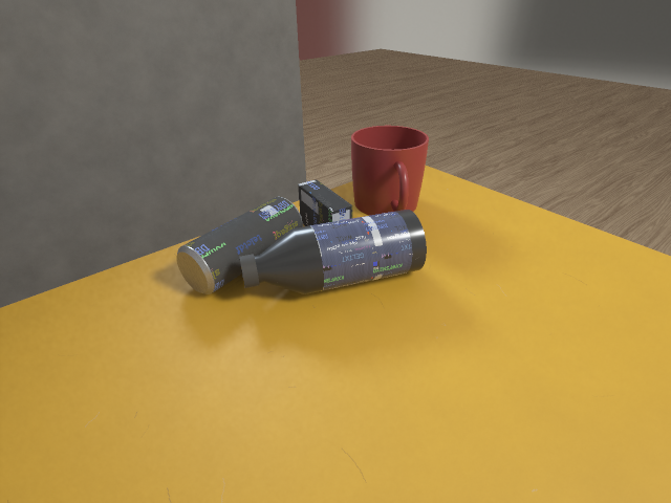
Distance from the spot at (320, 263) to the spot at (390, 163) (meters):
0.178 metres
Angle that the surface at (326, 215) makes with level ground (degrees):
89°
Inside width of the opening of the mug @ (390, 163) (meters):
0.090 metres
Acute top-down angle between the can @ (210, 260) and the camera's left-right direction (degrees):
53°
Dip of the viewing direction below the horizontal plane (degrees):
34°
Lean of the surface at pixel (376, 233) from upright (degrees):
59°
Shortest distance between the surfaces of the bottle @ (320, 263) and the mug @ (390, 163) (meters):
0.032 metres
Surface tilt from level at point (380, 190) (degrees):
86°
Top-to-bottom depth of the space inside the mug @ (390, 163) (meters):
0.089 metres
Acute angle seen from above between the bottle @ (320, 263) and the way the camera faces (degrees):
73°
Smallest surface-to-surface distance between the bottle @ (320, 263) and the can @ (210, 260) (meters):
0.006 metres
